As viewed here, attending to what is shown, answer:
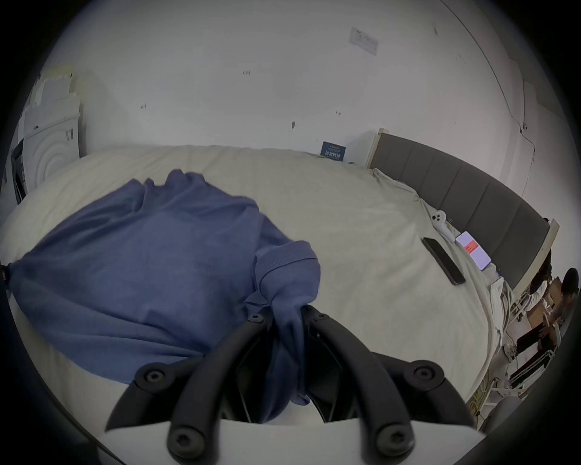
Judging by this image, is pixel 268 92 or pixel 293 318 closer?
pixel 293 318

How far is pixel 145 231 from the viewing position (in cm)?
18.4

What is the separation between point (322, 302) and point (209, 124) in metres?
1.061

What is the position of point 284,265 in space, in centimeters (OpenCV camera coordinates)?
(-0.4, 2.4, 12.3)

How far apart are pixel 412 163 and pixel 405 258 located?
0.710 metres

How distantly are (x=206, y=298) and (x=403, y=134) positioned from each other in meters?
1.588

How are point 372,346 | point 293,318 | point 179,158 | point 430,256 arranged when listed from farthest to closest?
1. point 179,158
2. point 430,256
3. point 372,346
4. point 293,318

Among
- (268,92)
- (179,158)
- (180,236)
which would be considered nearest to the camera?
(180,236)

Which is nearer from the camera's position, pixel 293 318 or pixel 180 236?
pixel 293 318

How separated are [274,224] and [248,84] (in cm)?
94.5

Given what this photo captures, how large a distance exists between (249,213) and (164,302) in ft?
0.546

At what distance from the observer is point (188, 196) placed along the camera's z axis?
262 millimetres

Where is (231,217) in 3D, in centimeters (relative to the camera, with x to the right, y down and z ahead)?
(-8.7, -2.2, 24.2)

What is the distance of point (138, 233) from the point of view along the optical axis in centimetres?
17.9

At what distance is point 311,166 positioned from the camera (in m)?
0.688

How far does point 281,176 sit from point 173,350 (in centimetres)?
47.4

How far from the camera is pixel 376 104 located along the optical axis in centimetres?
88.4

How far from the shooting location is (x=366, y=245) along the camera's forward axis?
0.299 m

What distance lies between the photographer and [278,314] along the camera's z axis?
0.096 metres

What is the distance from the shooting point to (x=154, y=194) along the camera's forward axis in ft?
0.814

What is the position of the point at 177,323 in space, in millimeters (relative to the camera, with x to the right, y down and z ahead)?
(-96, 77, 113)

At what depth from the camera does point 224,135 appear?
0.857 m

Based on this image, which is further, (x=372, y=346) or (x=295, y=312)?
(x=372, y=346)
